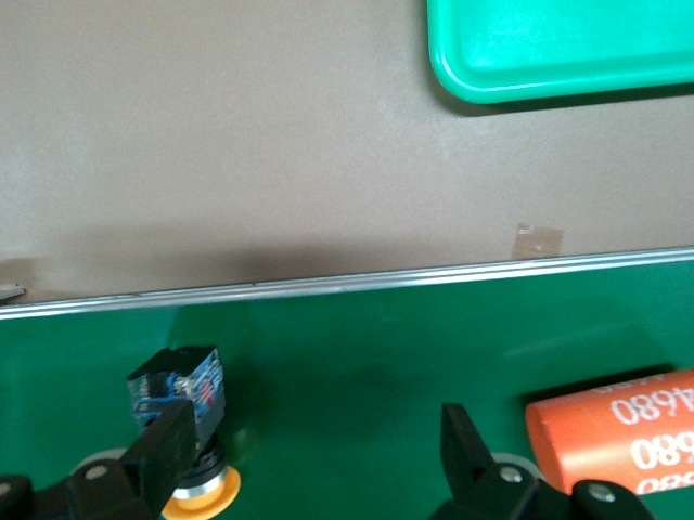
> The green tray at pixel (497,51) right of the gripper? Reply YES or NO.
YES.
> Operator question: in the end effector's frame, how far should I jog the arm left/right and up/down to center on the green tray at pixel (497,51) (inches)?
Right 3.9 inches; up 6.8 inches.
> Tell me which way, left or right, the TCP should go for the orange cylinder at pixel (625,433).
Right.
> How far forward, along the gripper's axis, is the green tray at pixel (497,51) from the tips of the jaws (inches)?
Approx. 4.0 inches.
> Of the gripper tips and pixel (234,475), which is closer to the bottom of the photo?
Pixel (234,475).
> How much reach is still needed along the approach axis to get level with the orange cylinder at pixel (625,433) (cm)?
Approx. 1.3 centimeters.
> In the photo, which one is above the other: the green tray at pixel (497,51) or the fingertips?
The green tray at pixel (497,51).
